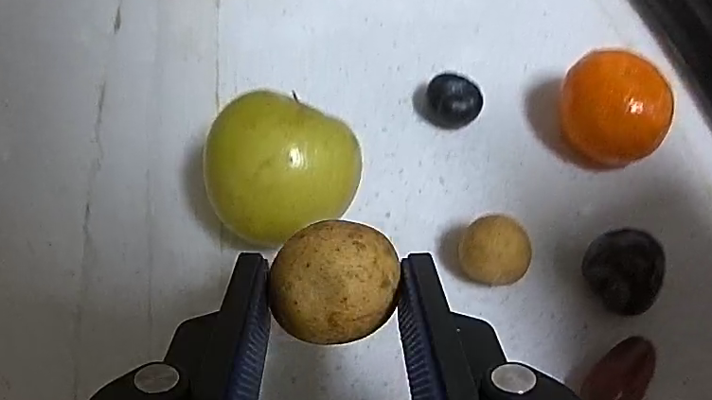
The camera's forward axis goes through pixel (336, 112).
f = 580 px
Estimate where the green apple is relative to the camera in 3D, returning x, y, z in inches with axes x right, y down, z forward.
=> (-0.6, 0.5, 6.2)
